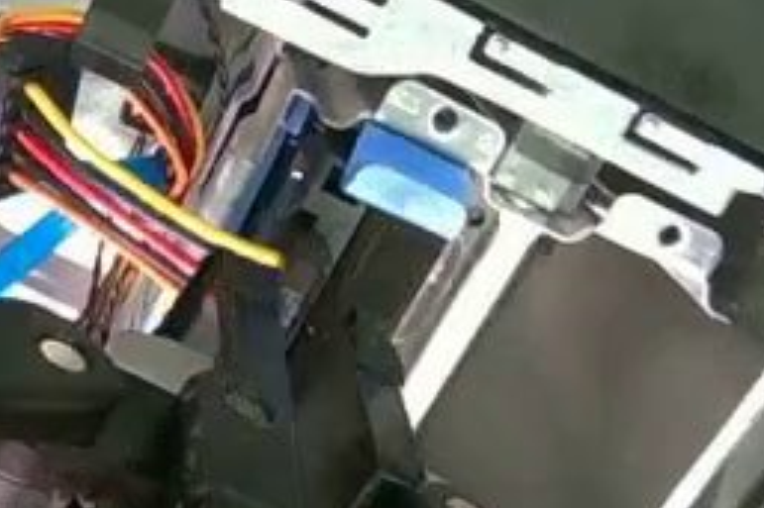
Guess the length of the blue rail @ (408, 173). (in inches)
0.8 inches or so.
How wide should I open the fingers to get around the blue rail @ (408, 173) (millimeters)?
Roughly 10 millimeters.
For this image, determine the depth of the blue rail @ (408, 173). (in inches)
The camera is 6.1 inches from the blue rail @ (408, 173).
